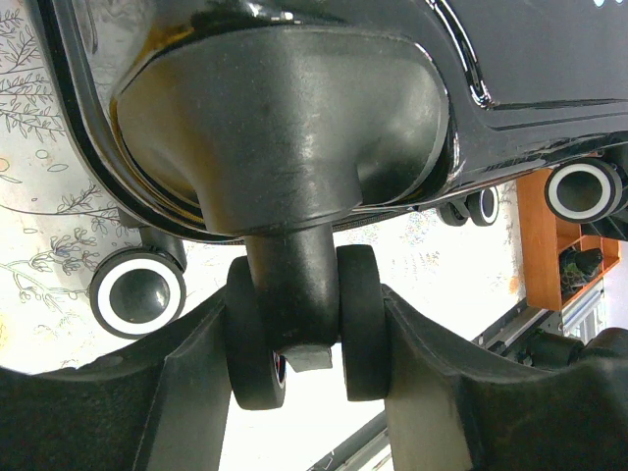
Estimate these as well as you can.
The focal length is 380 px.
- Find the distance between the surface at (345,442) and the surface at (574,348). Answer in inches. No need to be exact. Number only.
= 16
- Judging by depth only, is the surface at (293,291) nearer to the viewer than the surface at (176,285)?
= Yes
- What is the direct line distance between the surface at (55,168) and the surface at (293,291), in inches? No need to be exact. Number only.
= 9
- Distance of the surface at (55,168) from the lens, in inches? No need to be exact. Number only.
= 10
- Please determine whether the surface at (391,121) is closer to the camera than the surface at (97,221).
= Yes
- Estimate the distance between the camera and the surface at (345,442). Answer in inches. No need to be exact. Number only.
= 16
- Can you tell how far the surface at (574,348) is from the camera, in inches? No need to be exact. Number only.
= 23
